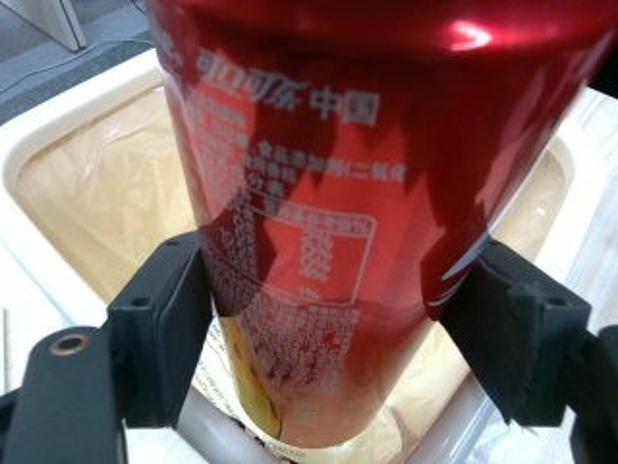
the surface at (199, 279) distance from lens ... 88 mm.
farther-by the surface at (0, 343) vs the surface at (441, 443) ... 149 mm.
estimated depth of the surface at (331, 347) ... 73 mm.
